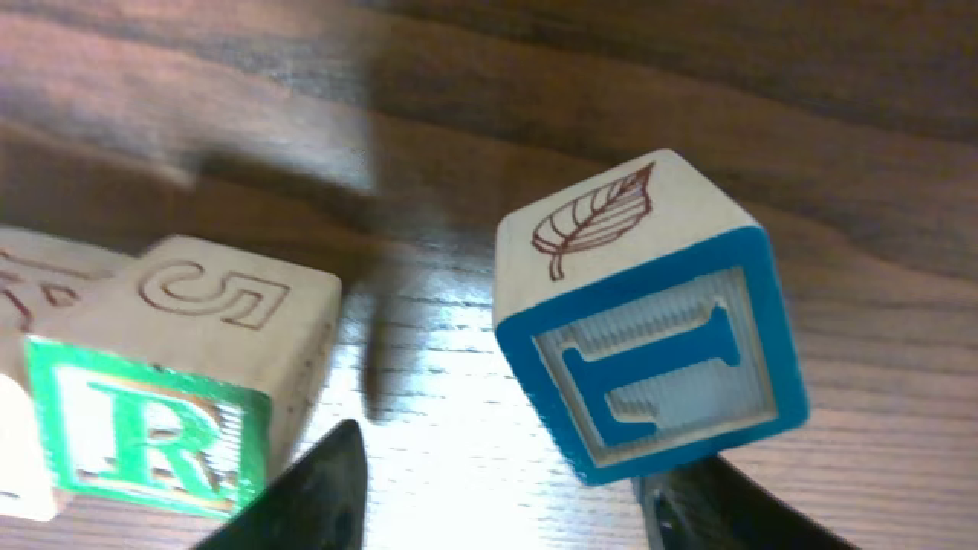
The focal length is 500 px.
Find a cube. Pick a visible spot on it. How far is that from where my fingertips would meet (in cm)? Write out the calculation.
Where the fingertips would meet: pixel (483, 454), depth ~ 9.5 cm
Cube: pixel (639, 320), depth ~ 5.6 cm
Forward = object depth - fingertip depth = 5.6 - 9.5 = -3.9 cm
Right of the fingertips ~ 1.8 cm
Down from the fingertips ~ -3.0 cm
Straight-line distance = sqrt(forward**2 + right**2 + down**2) = sqrt((-3.9)**2 + 1.8**2 + (-3.0)**2) = 5.2 cm
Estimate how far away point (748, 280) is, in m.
0.052
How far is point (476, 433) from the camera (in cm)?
10.3
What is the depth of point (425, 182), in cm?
7.9
